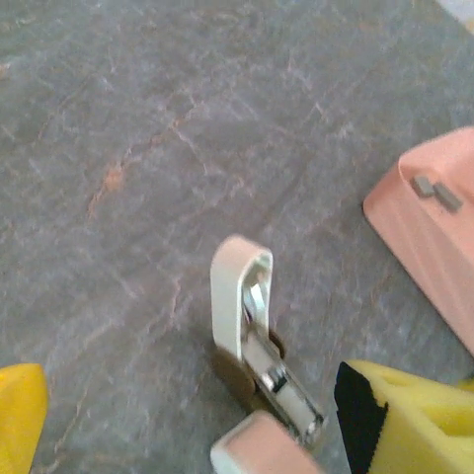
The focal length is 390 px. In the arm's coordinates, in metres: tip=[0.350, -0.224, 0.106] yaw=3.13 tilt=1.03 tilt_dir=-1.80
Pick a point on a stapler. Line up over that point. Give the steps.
Stapler: pixel (254, 337)
Spot straight below the gripper: (121, 421)
Error right in the image ≈ 0.057 m
Error up in the image ≈ 0.037 m
Image right, in the arm's axes = (cos(yaw), sin(yaw)) = (cos(3.13), sin(3.13)) = (-1.000, 0.012)
Image up, in the arm's axes = (-sin(yaw), cos(yaw)) = (-0.012, -1.000)
Move = error right · image right + error up · image up = 0.057 · (-1.000, 0.012) + 0.037 · (-0.012, -1.000) = (-0.057, -0.036) m
Target = tip + move = (0.350, -0.224) + (-0.057, -0.036) = (0.293, -0.260) m
Length of the move = √((-0.057)² + (-0.036)²) = 0.067 m
Already lined up (within 0.02 m)? 0.067 ≥ 0.02, so no
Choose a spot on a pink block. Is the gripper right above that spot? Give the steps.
Pink block: pixel (451, 257)
Spot straight below the gripper: (121, 421)
Error right in the image ≈ 0.184 m
Error up in the image ≈ 0.089 m
Image right, in the arm's axes = (cos(yaw), sin(yaw)) = (cos(3.13), sin(3.13)) = (-1.000, 0.012)
Image up, in the arm's axes = (-sin(yaw), cos(yaw)) = (-0.012, -1.000)
Move = error right · image right + error up · image up = 0.184 · (-1.000, 0.012) + 0.089 · (-0.012, -1.000) = (-0.185, -0.087) m
Target = tip + move = (0.350, -0.224) + (-0.185, -0.087) = (0.165, -0.311) m
Length of the move = √((-0.185)² + (-0.087)²) = 0.204 m
Lined up (within 0.02 m)? 0.204 ≥ 0.02, so no
